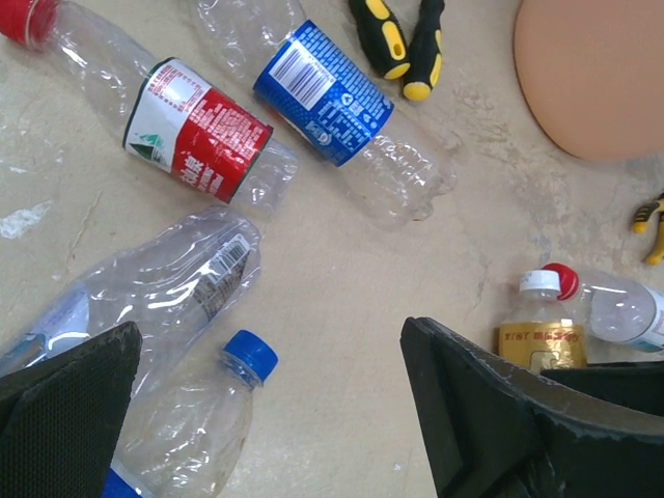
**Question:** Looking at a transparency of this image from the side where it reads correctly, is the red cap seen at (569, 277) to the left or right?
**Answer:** Right

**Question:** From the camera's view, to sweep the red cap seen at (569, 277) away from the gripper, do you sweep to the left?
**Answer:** No

